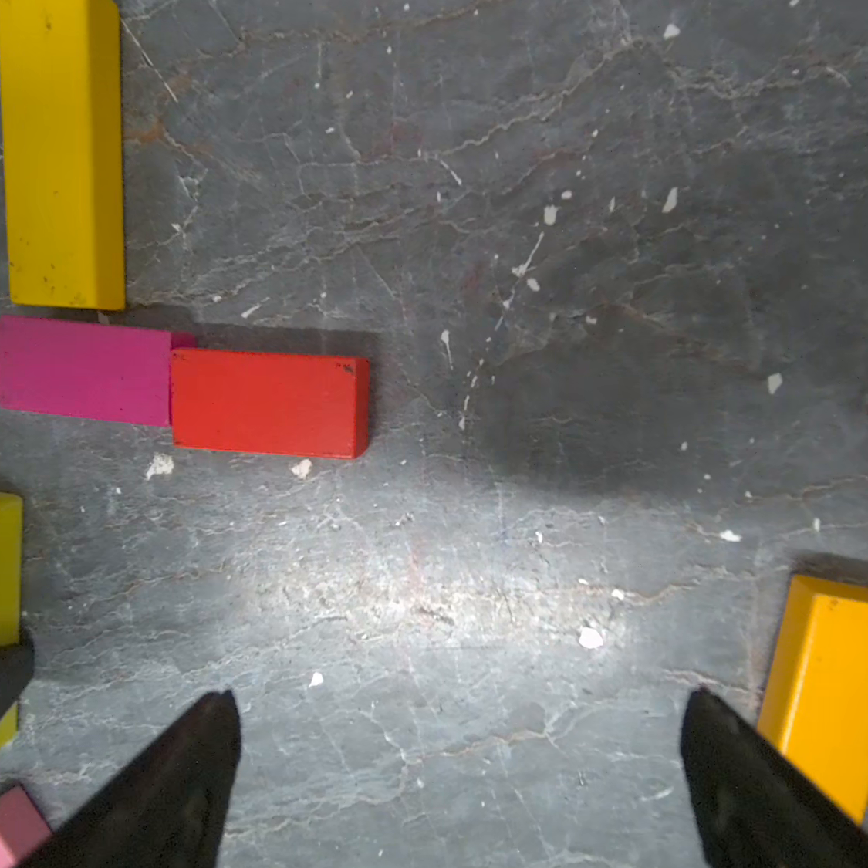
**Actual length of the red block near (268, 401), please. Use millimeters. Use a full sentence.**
The length of the red block near (268, 401) is about 62 millimeters.

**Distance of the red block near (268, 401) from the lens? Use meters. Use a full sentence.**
Looking through the camera, the red block near (268, 401) is about 0.160 meters away.

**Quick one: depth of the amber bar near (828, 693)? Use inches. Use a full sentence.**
The amber bar near (828, 693) lies at roughly 6.2 inches from the camera.

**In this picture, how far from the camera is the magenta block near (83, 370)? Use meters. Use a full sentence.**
The depth of the magenta block near (83, 370) is 0.164 meters.

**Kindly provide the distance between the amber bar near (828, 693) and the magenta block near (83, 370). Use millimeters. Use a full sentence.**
The distance separating the amber bar near (828, 693) and the magenta block near (83, 370) is roughly 249 millimeters.

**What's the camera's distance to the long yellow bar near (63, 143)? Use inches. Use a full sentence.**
In this image, the depth of the long yellow bar near (63, 143) is roughly 6.2 inches.

